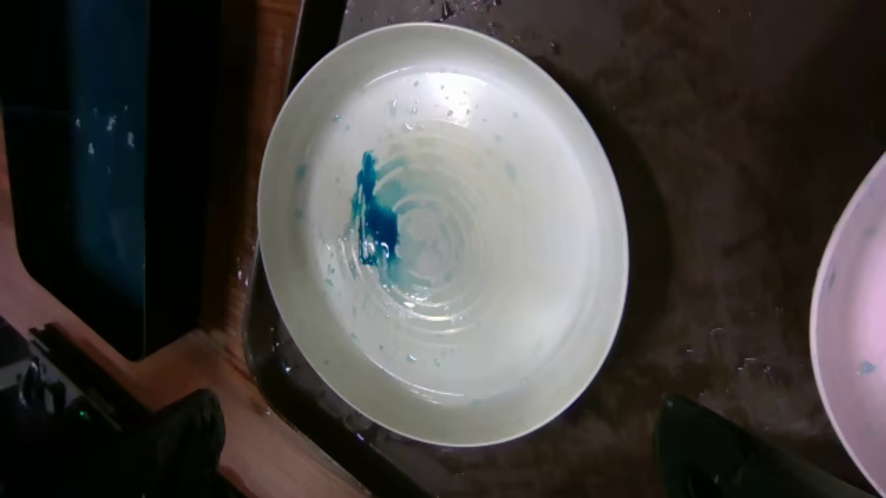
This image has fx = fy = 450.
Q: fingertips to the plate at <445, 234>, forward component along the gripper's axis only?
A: 12.0 centimeters
